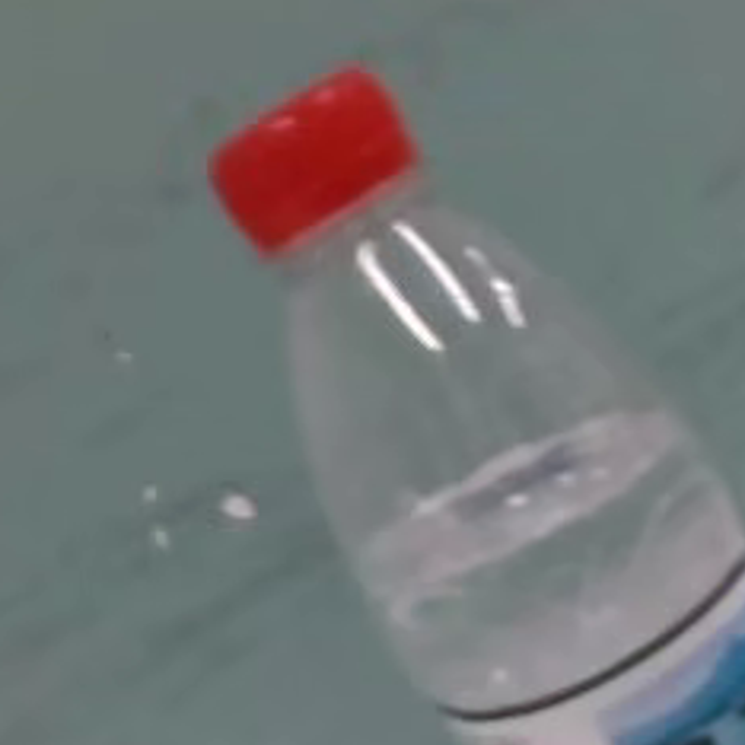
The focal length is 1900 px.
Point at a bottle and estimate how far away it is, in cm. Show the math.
Pixel: (638, 727)
Edges: (431, 705), (741, 523)
Span in pixels = sqrt((741 - 431)**2 + (705 - 523)**2) = 359 px
Actual span ~ 6.1 cm
Depth = focal length * actual span / span in pixels = 1900 * 6.1 / 359 = 32.3 cm
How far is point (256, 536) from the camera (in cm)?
60.1
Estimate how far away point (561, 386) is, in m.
0.309
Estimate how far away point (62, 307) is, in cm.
57.1
